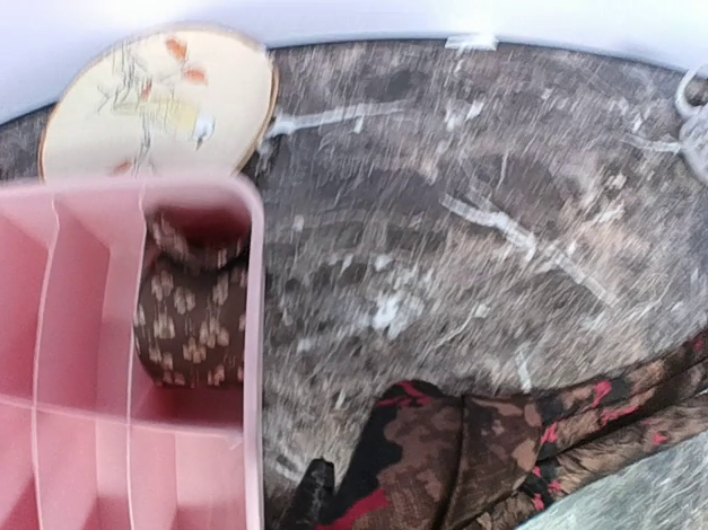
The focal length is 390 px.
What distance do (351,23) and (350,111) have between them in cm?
11.3

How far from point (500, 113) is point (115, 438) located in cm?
39.1

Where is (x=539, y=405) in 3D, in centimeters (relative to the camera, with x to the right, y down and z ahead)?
(12.6, 9.5, 23.2)

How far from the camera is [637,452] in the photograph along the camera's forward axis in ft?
0.699

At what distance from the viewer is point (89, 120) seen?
255mm

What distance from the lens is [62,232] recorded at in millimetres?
175

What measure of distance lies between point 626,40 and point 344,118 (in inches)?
16.80

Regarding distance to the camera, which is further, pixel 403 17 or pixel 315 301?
pixel 403 17

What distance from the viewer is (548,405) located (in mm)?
231

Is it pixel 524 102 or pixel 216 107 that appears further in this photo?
pixel 524 102

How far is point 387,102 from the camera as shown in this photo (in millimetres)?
299

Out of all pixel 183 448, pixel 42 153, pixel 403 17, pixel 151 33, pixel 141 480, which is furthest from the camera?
pixel 403 17

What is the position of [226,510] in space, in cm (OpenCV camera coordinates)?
(-7.7, 14.9, 19.4)

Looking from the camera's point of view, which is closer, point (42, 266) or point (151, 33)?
point (42, 266)

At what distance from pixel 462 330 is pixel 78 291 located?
24.6 centimetres

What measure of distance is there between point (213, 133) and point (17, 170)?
20.3 centimetres

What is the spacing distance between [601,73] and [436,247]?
1.084ft

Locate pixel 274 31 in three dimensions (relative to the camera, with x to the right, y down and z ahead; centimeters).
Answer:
(-7.2, -21.9, 31.1)

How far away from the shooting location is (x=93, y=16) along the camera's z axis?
0.757ft

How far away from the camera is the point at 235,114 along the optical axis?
0.265m

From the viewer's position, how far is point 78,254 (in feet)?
0.634

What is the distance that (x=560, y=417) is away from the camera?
223 mm

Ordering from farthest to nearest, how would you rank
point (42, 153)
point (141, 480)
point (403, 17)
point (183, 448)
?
point (403, 17) > point (42, 153) > point (183, 448) > point (141, 480)
